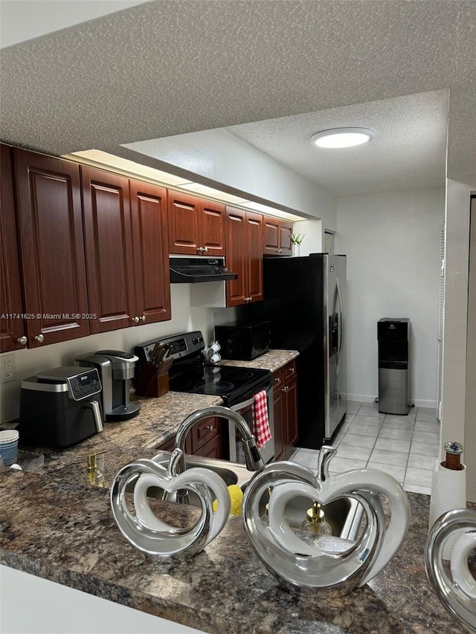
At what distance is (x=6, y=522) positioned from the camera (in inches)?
39.6

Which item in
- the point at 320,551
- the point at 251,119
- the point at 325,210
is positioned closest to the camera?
the point at 320,551

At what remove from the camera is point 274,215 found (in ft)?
14.5

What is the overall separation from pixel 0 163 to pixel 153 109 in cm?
73

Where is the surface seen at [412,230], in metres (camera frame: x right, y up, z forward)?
(2.02, 1.01, 5.13)

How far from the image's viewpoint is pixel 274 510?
2.41 ft

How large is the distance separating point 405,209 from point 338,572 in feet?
16.6

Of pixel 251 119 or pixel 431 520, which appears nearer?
pixel 431 520

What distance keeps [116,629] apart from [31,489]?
0.48 meters

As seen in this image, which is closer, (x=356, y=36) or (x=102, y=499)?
(x=356, y=36)

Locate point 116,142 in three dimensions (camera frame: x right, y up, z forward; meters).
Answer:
(-0.45, 0.65, 1.65)

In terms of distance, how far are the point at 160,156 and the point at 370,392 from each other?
170 inches

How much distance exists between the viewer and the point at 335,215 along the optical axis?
543 centimetres

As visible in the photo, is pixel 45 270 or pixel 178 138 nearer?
pixel 45 270

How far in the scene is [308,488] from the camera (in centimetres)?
69

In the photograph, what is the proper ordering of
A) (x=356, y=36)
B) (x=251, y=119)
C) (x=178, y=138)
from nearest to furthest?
1. (x=356, y=36)
2. (x=251, y=119)
3. (x=178, y=138)

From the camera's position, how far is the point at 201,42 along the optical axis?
35.9 inches

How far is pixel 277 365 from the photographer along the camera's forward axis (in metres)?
3.59

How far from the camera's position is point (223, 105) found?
126 centimetres

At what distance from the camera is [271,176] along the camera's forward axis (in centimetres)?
343

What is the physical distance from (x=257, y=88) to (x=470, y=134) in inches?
32.8

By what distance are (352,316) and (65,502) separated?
15.8 ft

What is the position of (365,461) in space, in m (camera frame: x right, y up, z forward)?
(1.12, -1.27, 3.89)
